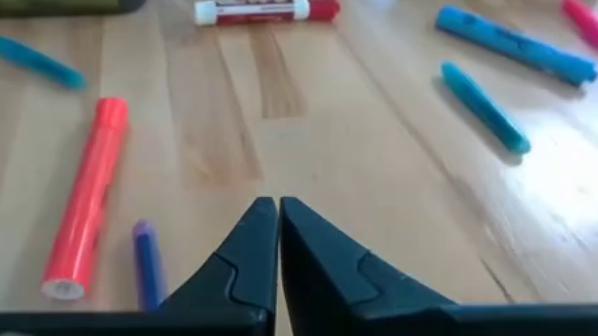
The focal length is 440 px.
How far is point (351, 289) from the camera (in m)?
0.064
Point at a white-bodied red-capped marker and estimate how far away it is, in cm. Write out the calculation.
Location: (319, 8)
Endpoints: (194, 14), (339, 8)
Size in the image = sqrt((339 - 194)^2 + (14 - 8)^2) = 145 px
Real size ≈ 12.0 cm
Distance from the camera = focal length * real size / size in the image = 440 * 12.0 / 145 = 36.4 cm
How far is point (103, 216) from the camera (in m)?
0.208
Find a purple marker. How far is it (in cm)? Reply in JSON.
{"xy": [147, 257], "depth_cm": 19.3}
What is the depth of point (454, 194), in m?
0.234
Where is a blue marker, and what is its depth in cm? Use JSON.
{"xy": [459, 22], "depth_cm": 35.4}
